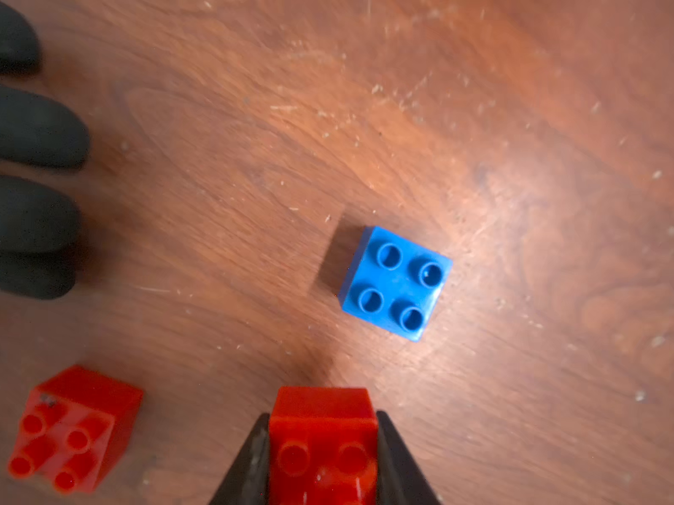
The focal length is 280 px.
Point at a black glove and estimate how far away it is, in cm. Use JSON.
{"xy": [1, 131], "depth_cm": 9.0}
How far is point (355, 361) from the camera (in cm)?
12.8
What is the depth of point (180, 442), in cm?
12.9
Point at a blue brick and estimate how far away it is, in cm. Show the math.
Location: (397, 284)
Opposite edges: (375, 324), (411, 241)
Apparent span = √((411 - 375)² + (324 - 241)²) = 90 px
True span ≈ 3.2 cm
Distance from the camera = focal length · true span / apparent span = 280 · 3.2 / 90 = 10.0 cm
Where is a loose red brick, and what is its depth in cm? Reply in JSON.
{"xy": [71, 430], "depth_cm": 10.4}
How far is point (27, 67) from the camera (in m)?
0.107
